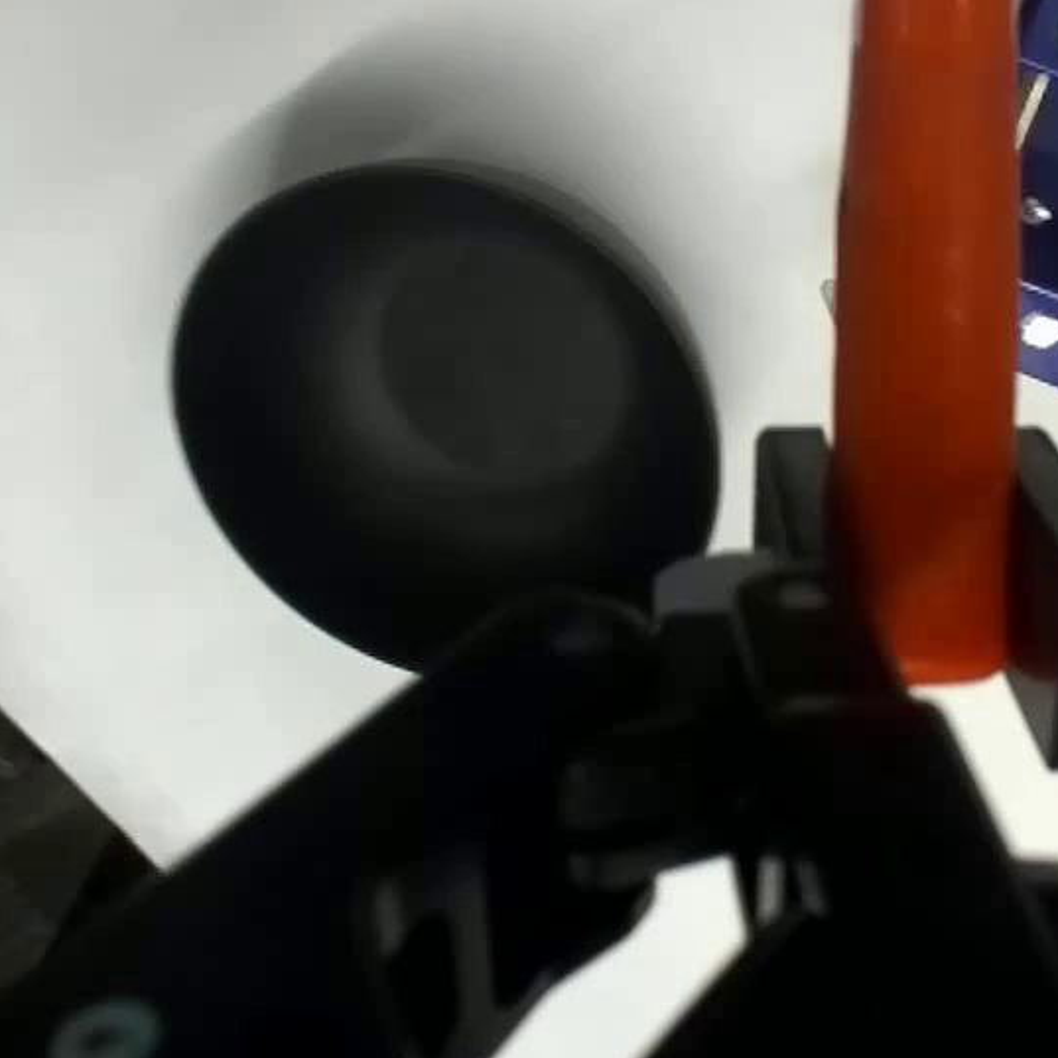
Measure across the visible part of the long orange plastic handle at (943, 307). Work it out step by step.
Real size ≈ 1.9 cm
Edge pixels: (835, 305), (1015, 309)
Apparent size = √((1015 - 835)² + (309 - 305)²) = 180 px
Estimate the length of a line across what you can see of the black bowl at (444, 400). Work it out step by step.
Real size ≈ 17.0 cm
Edge pixels: (193, 475), (679, 330)
Apparent size = √((679 - 193)² + (475 - 330)²) = 507 px
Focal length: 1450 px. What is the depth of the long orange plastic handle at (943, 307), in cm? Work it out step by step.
Distance from the camera = focal length × real size / apparent size = 1450 × 1.9 / 180 = 15.3 cm
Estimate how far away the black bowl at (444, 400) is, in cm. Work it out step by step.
Distance from the camera = focal length × real size / apparent size = 1450 × 17.0 / 507 = 48.6 cm
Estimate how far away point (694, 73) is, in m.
0.479
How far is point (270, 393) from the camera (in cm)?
49.9
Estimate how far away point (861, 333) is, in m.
0.154
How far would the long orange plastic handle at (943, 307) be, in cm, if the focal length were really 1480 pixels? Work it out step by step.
Distance from the camera = focal length × real size / apparent size = 1480 × 1.9 / 180 = 15.6 cm
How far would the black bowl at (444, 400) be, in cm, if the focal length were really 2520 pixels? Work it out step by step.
Distance from the camera = focal length × real size / apparent size = 2520 × 17.0 / 507 = 84.5 cm
